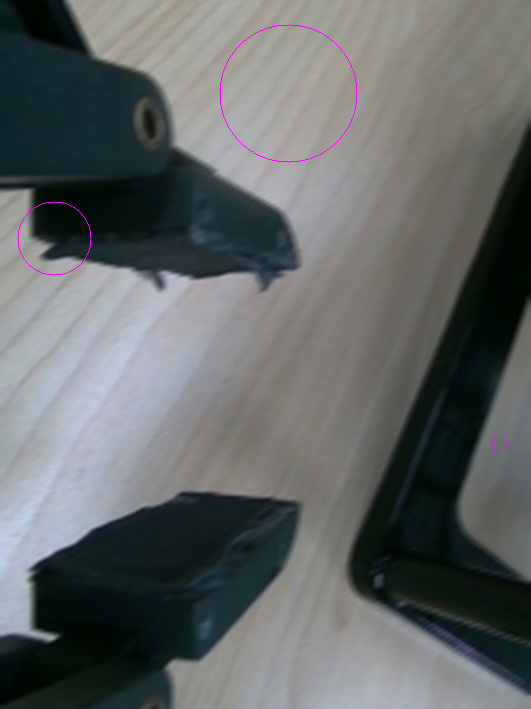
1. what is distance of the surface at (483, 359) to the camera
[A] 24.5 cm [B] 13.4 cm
[A]
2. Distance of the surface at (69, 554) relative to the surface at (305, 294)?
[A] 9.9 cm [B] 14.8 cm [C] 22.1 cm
[B]
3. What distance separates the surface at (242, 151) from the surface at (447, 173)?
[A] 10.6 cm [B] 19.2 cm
[A]
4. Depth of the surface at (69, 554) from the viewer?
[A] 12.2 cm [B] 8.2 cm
[B]
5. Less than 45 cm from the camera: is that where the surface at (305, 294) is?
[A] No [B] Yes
[B]
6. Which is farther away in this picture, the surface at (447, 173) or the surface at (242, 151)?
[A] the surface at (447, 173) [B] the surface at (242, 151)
[A]
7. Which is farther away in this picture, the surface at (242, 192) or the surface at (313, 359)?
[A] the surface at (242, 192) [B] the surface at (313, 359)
[B]
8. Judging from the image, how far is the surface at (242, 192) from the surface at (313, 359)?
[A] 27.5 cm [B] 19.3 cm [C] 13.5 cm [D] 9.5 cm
[C]
